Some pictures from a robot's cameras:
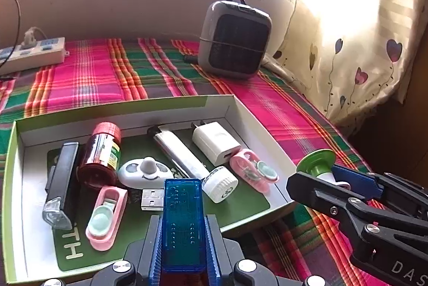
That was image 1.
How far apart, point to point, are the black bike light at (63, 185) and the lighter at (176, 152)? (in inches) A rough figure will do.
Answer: 4 in
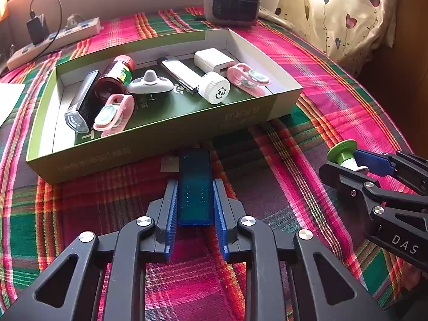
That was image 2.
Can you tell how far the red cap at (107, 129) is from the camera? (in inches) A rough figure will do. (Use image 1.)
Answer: 7 in
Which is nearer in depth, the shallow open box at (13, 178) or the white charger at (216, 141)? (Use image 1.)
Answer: The shallow open box
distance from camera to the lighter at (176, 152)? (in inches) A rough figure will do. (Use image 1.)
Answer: 8 in
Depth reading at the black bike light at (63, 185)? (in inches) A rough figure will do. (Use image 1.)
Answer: 6 in
